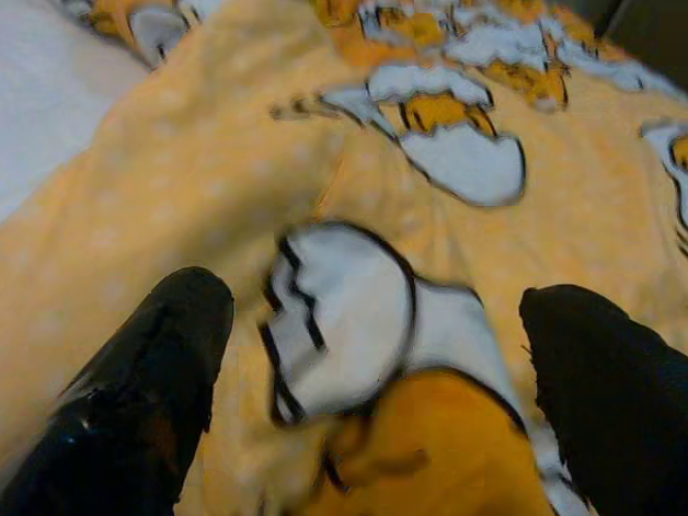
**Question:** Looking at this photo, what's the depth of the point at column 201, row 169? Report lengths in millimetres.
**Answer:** 228

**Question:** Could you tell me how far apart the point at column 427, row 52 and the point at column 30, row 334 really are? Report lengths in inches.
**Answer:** 20.5

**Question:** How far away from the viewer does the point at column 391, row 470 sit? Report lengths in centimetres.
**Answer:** 22.2

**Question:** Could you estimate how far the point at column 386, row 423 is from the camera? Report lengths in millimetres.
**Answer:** 221

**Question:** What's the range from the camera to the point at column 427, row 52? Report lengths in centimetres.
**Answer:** 54.6

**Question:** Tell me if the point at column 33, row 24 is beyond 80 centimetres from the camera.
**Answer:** No

